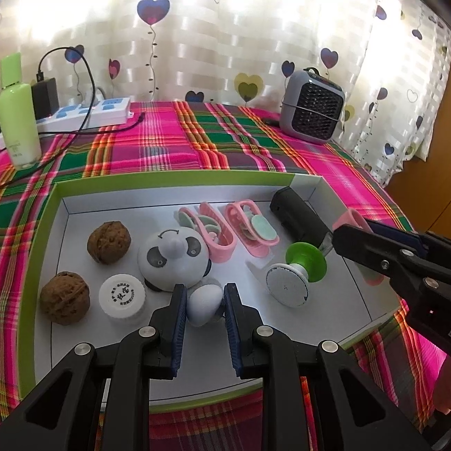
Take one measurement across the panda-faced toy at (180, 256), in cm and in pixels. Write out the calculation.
True size ≈ 4.4 cm
Edge pixels: (141, 272), (207, 247)
Size in pixels = sqrt((207 - 141)^2 + (272 - 247)^2) = 71 px
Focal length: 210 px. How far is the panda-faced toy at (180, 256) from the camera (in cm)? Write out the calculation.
Depth = focal length * true size / size in pixels = 210 * 4.4 / 71 = 13.0 cm
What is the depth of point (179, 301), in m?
0.10
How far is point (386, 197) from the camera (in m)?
0.28
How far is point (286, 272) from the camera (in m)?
0.12
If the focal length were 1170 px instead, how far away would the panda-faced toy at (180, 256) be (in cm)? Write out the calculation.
Depth = focal length * true size / size in pixels = 1170 * 4.4 / 71 = 72.5 cm
